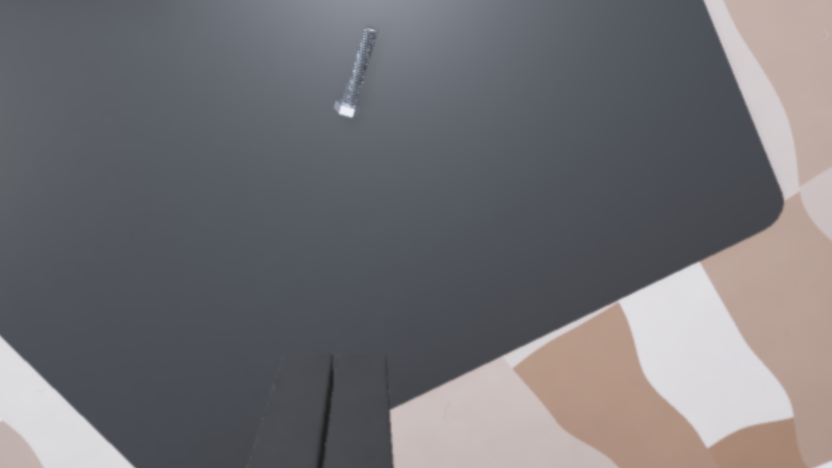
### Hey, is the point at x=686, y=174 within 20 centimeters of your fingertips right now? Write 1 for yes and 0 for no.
0

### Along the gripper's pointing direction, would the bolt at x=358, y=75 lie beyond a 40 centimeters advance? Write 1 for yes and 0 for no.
0

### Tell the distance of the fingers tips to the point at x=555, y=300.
The point at x=555, y=300 sits 23.3 centimeters from the gripper's fingertips.

